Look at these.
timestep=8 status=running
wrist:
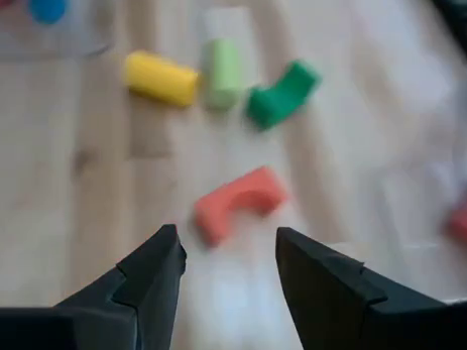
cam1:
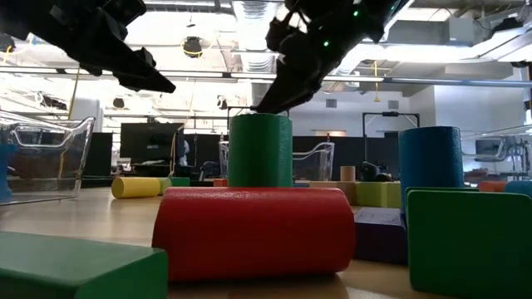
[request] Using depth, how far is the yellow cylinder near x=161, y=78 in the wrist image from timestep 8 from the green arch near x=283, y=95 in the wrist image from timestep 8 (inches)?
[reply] In the real scene, the yellow cylinder near x=161, y=78 in the wrist image from timestep 8 and the green arch near x=283, y=95 in the wrist image from timestep 8 are separated by 4.2 inches, point to point.
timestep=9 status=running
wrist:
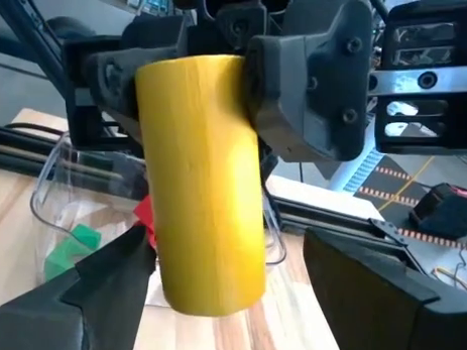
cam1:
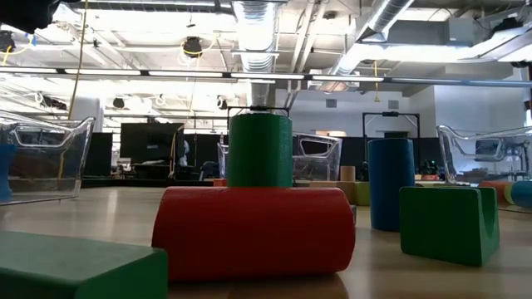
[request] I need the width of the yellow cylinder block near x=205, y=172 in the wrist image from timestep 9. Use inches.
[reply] For the yellow cylinder block near x=205, y=172 in the wrist image from timestep 9, the width is 1.1 inches.
